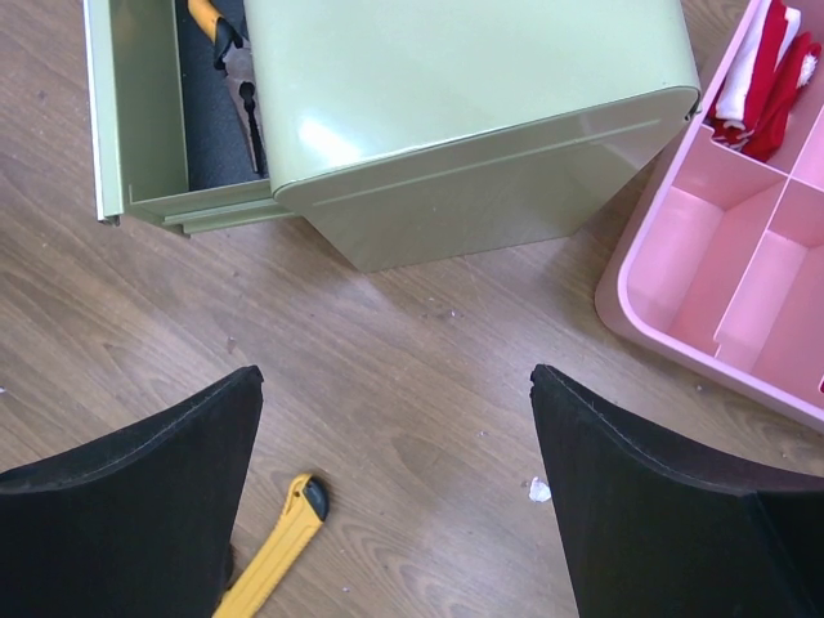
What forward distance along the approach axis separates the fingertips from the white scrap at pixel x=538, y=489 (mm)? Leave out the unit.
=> 43
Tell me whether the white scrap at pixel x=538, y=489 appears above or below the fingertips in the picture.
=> below
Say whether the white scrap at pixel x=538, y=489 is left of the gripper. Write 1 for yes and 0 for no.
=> 0
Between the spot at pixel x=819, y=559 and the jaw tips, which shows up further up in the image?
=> the jaw tips
